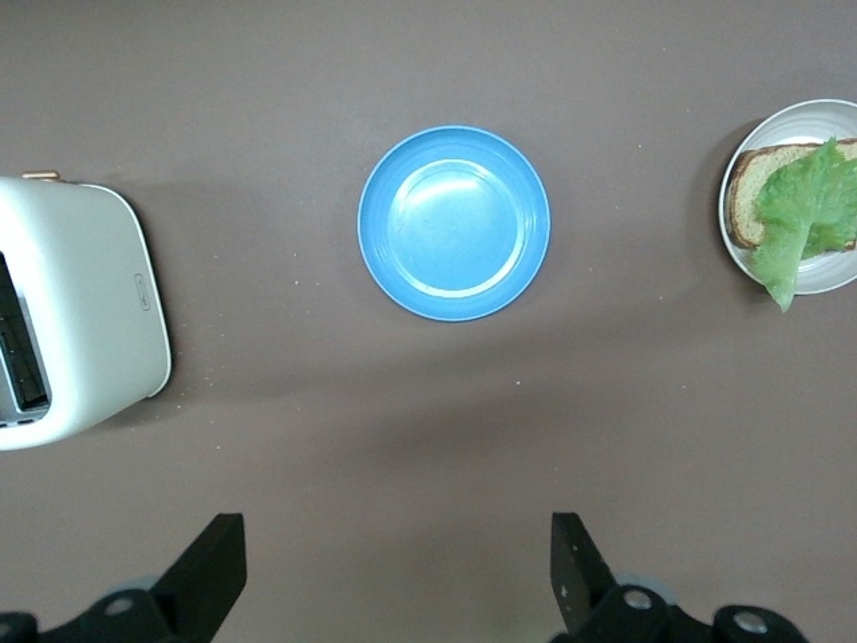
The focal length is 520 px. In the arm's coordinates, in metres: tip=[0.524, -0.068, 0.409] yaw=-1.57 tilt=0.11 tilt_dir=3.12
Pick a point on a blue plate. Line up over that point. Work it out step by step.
Blue plate: at (453, 217)
Where the gripper would land: (423, 310)
Offset right in the picture ≈ 0.034 m
Offset up in the picture ≈ 0.096 m
Picture right, in the arm's axes = (cos(yaw), sin(yaw)) = (cos(-1.57), sin(-1.57)) = (0.001, -1.000)
Picture up, in the arm's axes = (-sin(yaw), cos(yaw)) = (1.000, 0.001)
Move = offset right * picture right + offset up * picture up = 0.034 * (0.001, -1.000) + 0.096 * (1.000, 0.001) = (0.096, -0.034) m
Target = tip + move = (0.524, -0.068) + (0.096, -0.034) = (0.620, -0.102) m
Length of the move = sqrt(0.096^2 + (-0.034)^2) = 0.102 m
Lined up to begin with (within 0.02 m)? 0.102 >= 0.02, so no
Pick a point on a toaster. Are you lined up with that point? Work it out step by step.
Toaster: at (85, 342)
Where the gripper would land: (423, 310)
Offset right in the picture ≈ -0.282 m
Offset up in the picture ≈ 0.001 m
Picture right, in the arm's axes = (cos(yaw), sin(yaw)) = (cos(-1.57), sin(-1.57)) = (0.001, -1.000)
Picture up, in the arm's axes = (-sin(yaw), cos(yaw)) = (1.000, 0.001)
Move = offset right * picture right + offset up * picture up = -0.282 * (0.001, -1.000) + 0.001 * (1.000, 0.001) = (0.001, 0.282) m
Target = tip + move = (0.524, -0.068) + (0.001, 0.282) = (0.525, 0.214) m
Length of the move = sqrt(0.001^2 + 0.282^2) = 0.282 m
Lined up (within 0.02 m)? 0.282 >= 0.02, so no
